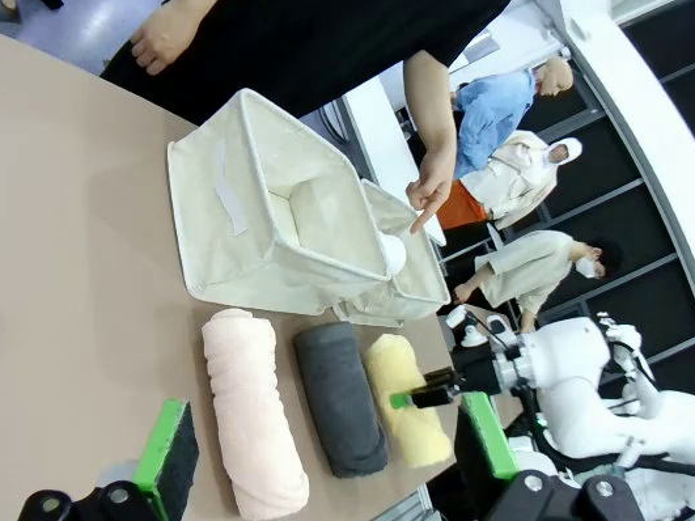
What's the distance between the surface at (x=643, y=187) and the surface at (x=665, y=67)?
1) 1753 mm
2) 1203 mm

2

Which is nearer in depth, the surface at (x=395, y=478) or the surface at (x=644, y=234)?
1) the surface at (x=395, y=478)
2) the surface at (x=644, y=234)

1

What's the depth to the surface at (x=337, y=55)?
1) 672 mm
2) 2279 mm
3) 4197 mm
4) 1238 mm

1

